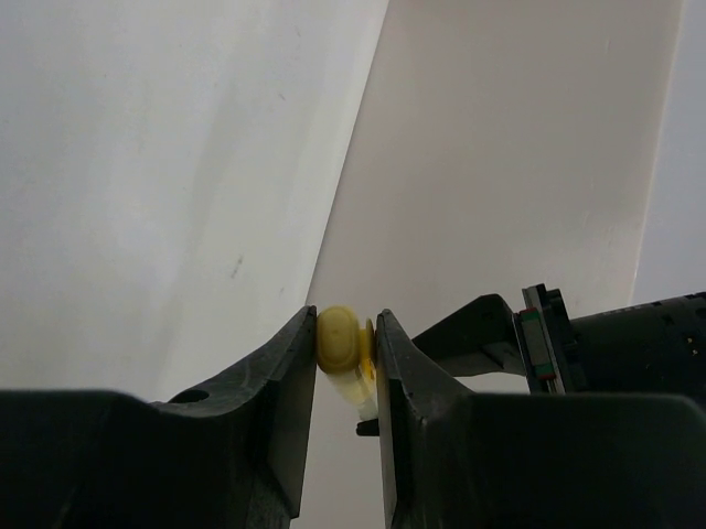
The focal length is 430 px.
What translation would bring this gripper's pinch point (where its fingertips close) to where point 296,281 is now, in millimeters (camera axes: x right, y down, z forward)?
(-94, 11, 503)

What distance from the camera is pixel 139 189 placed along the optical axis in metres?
0.265

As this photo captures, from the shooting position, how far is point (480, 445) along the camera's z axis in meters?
0.036

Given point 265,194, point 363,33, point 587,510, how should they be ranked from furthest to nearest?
point 363,33 → point 265,194 → point 587,510

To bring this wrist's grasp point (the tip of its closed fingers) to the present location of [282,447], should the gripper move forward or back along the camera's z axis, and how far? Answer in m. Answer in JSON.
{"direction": "back", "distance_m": 0.052}

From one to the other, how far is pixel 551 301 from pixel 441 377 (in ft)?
0.401

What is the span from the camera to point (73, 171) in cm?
21.5

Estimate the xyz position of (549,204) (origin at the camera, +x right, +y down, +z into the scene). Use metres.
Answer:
(0.298, -0.091, 0.686)

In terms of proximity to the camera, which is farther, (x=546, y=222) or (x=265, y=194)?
(x=546, y=222)

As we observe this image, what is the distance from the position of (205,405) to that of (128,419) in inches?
1.12

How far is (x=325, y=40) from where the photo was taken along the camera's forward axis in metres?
0.502

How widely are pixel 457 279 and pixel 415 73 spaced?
35.7cm

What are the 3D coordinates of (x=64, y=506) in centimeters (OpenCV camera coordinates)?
(-2.3, 1.9, 3.3)

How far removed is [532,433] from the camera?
3.2cm

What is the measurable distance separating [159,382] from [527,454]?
371 mm

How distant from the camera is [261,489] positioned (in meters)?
0.080

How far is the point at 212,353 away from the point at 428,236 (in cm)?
40.8

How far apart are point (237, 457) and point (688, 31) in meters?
0.889

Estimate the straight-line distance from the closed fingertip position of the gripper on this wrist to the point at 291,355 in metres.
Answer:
0.047

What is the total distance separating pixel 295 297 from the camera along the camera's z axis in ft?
2.190

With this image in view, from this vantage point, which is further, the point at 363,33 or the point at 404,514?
the point at 363,33

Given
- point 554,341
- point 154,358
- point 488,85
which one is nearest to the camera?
point 554,341

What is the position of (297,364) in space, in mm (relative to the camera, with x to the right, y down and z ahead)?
(-17, 27, 113)

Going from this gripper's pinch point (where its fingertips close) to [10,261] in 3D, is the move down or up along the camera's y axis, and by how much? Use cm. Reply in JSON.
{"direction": "up", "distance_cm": 1.9}

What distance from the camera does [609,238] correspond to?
0.667 m

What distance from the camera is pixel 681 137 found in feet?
2.162
